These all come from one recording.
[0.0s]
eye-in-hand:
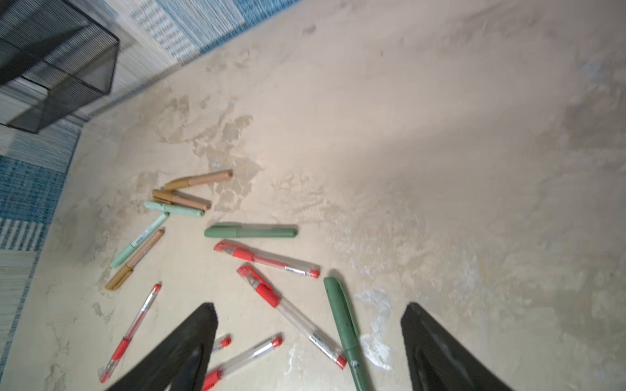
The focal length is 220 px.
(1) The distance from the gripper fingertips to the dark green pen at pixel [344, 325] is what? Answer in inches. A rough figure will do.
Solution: Approximately 5 inches.
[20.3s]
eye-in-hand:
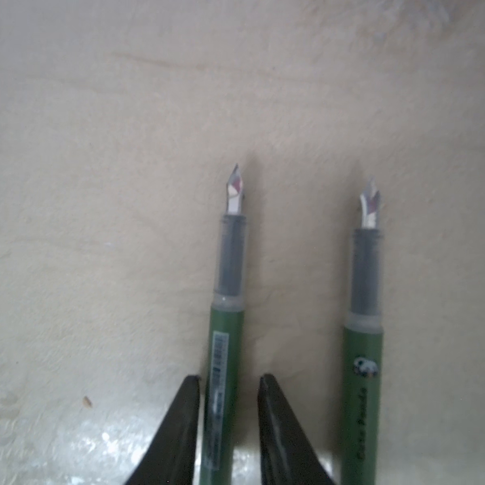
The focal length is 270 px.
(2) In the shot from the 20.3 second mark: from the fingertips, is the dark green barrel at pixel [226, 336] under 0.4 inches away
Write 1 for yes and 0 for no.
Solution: 0
